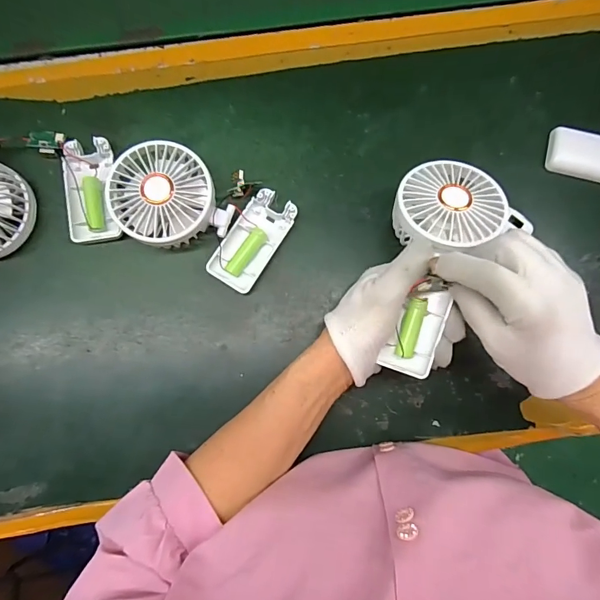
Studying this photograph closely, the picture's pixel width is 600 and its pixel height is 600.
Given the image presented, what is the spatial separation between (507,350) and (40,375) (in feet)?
1.261

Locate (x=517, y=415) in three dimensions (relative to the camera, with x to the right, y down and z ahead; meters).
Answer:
(0.201, 0.107, 0.372)

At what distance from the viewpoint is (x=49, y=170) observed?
382 mm

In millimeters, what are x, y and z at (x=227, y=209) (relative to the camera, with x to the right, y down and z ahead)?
(-65, -81, 359)

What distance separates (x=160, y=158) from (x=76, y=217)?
0.095 m

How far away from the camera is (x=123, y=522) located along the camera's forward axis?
0.282 m

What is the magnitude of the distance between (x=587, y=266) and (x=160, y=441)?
1.422 feet

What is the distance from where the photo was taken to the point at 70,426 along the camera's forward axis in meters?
0.360

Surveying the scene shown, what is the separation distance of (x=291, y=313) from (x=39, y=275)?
9.09 inches

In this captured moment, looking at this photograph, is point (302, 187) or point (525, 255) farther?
point (302, 187)

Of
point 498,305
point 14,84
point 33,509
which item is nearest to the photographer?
point 498,305

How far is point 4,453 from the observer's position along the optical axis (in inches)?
14.06

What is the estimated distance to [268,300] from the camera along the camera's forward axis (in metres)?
0.375

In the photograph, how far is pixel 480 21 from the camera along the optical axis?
0.409m

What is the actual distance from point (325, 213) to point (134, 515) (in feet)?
0.958

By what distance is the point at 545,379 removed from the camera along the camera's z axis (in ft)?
0.872

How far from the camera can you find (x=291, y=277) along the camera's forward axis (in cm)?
38.0

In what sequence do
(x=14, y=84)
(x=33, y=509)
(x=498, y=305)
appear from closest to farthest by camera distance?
(x=498, y=305)
(x=33, y=509)
(x=14, y=84)

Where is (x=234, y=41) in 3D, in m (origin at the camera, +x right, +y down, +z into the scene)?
(-0.066, -0.261, 0.409)

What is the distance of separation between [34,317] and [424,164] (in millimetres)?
370

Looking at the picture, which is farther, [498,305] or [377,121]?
[377,121]

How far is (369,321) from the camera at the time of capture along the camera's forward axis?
29.6cm
